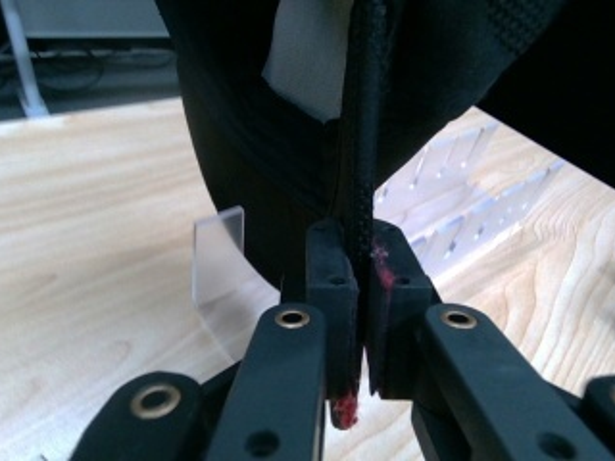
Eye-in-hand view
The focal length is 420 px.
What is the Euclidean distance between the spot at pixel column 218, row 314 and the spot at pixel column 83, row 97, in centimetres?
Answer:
165.2
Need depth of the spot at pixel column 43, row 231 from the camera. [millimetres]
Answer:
264
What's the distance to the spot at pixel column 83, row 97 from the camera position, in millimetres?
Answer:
1579
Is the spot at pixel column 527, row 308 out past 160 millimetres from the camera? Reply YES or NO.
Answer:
YES
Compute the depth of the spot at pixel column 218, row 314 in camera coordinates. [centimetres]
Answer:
24.4
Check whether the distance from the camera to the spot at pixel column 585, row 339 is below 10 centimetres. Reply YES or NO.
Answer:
NO
